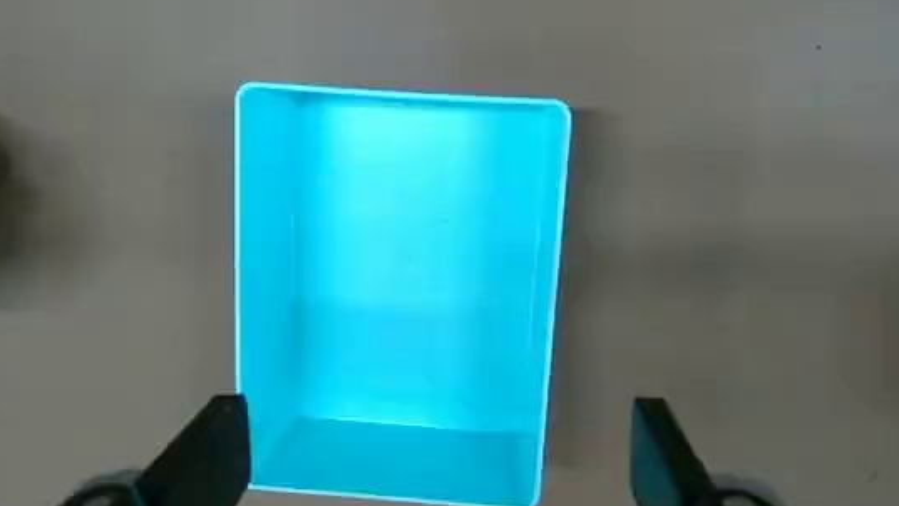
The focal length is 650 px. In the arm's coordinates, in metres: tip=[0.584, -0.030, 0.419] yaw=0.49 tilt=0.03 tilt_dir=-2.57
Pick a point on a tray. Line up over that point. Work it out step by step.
Tray: pixel (402, 287)
Where the gripper would land: (489, 194)
Error right in the picture ≈ -0.078 m
Error up in the picture ≈ -0.084 m
Picture right, in the arm's axes = (cos(yaw), sin(yaw)) = (cos(0.49), sin(0.49)) = (0.882, 0.471)
Picture up, in the arm's axes = (-sin(yaw), cos(yaw)) = (-0.471, 0.882)
Move = error right * picture right + error up * picture up = -0.078 * (0.882, 0.471) + (-0.084) * (-0.471, 0.882) = (-0.029, -0.111) m
Target = tip + move = (0.584, -0.030) + (-0.029, -0.111) = (0.555, -0.141) m
Distance to move = sqrt((-0.029)^2 + (-0.111)^2) = 0.115 m
Lined up before the move (within 0.02 m)? 0.115 >= 0.02, so no
